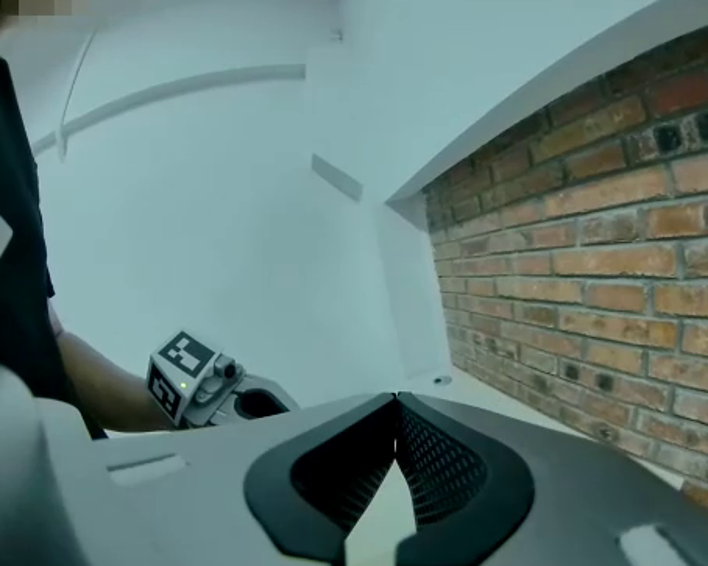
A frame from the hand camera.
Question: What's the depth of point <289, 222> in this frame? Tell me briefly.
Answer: About 0.90 m.

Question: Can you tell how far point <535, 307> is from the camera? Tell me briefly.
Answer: I'd estimate 0.43 m.

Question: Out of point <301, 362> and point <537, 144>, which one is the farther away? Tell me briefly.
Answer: Point <301, 362> is more distant.

